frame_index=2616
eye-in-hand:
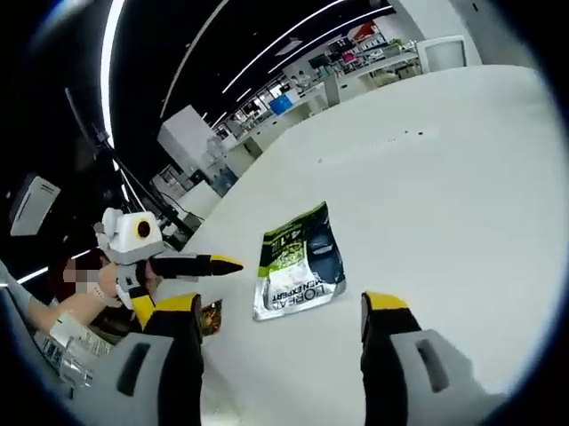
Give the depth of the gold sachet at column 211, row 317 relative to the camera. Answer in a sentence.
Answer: The range from the camera to the gold sachet at column 211, row 317 is 0.24 meters.
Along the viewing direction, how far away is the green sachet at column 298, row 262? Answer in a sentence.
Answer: The green sachet at column 298, row 262 has a depth from the camera of 0.22 meters.
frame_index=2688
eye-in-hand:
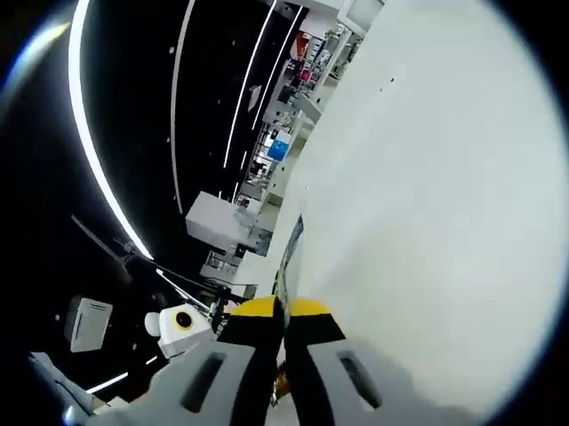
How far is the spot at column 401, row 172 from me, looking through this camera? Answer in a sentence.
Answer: The depth of the spot at column 401, row 172 is 0.15 meters.
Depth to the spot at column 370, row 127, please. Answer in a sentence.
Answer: From the viewpoint of this photo, the spot at column 370, row 127 is 0.25 meters away.
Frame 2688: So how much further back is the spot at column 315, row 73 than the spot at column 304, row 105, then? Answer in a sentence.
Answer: The additional distance from the camera to the spot at column 315, row 73, beyond the spot at column 304, row 105, is 1.72 meters.
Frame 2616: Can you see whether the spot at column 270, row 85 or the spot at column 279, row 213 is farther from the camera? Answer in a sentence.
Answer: Out of the spot at column 270, row 85 and the spot at column 279, row 213, the one further from the camera is the spot at column 270, row 85.
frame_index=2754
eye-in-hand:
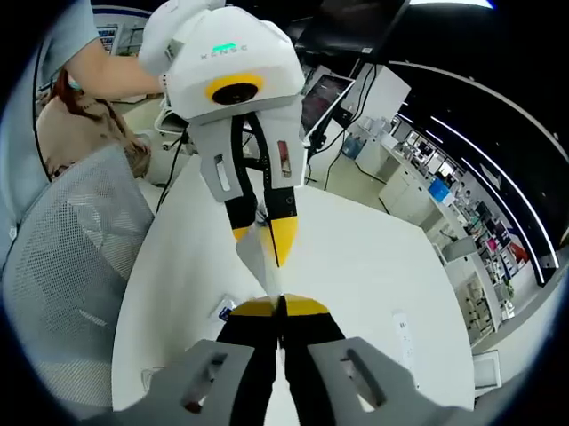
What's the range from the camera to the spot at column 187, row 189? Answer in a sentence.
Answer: Looking through the camera, the spot at column 187, row 189 is about 0.40 meters away.
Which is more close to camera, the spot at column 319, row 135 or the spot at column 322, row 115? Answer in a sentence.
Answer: Of the spot at column 319, row 135 and the spot at column 322, row 115, nearest the camera position is the spot at column 322, row 115.
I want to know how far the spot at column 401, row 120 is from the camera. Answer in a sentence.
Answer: The spot at column 401, row 120 is at a depth of 4.09 meters.
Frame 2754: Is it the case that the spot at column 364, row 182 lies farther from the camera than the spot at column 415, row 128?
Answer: No.
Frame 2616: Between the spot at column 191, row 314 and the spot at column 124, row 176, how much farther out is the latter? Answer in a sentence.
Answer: The offset in depth of the spot at column 124, row 176 relative to the spot at column 191, row 314 is 0.40 meters.
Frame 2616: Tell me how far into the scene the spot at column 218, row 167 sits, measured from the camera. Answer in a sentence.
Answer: From the lens, the spot at column 218, row 167 is about 3.67 meters away.
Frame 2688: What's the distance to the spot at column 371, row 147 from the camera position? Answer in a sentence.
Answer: The photo places the spot at column 371, row 147 at a depth of 0.23 meters.
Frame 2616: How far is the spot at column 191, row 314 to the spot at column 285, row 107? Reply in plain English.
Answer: Straight-line distance, the spot at column 191, row 314 to the spot at column 285, row 107: 2.74 meters.
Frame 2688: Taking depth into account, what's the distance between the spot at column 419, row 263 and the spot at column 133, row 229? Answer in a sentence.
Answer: Measured in 3D, the distance from the spot at column 419, row 263 to the spot at column 133, row 229 is 2.95 meters.
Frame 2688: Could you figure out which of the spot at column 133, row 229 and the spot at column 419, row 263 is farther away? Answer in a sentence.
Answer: Of the pair the spot at column 133, row 229 and the spot at column 419, row 263, the one farther out is the spot at column 133, row 229.
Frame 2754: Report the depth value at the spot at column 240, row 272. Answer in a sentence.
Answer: From the lens, the spot at column 240, row 272 is about 0.31 meters away.
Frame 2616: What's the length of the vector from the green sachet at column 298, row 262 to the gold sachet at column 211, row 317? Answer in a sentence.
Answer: distance from the green sachet at column 298, row 262 to the gold sachet at column 211, row 317 is roughly 0.16 meters
